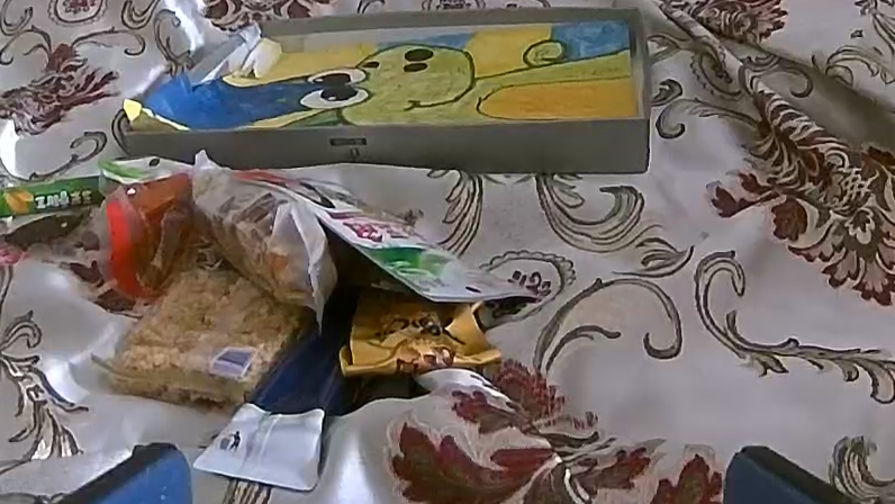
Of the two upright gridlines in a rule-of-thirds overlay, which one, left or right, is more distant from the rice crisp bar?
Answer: right
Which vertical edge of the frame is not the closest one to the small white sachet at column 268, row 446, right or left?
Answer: right
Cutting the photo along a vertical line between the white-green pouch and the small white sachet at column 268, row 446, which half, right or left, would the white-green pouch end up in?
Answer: right
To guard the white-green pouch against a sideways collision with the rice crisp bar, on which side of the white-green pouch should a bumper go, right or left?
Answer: left
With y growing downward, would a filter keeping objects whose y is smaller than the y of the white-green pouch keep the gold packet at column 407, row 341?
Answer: no
